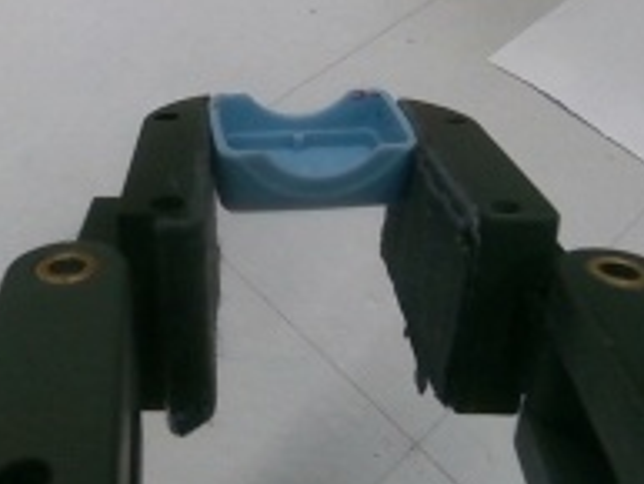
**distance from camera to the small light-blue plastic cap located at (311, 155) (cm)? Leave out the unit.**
8.5

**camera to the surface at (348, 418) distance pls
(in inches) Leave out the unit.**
6.2

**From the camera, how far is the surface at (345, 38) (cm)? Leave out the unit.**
22.5

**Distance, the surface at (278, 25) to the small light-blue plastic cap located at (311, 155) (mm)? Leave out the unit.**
154

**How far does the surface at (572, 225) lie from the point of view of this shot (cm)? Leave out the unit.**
19.1

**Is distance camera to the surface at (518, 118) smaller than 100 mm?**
No.

